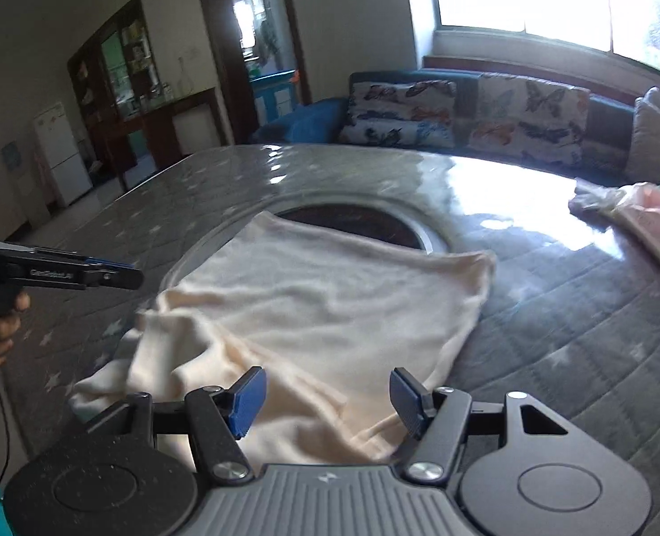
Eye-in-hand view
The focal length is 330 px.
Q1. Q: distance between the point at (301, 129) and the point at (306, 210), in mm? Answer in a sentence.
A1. From the point at (301, 129) to the point at (306, 210) it is 1267 millimetres.

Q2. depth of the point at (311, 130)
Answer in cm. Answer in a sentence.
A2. The z-distance from the camera to the point at (311, 130) is 160.6 centimetres.

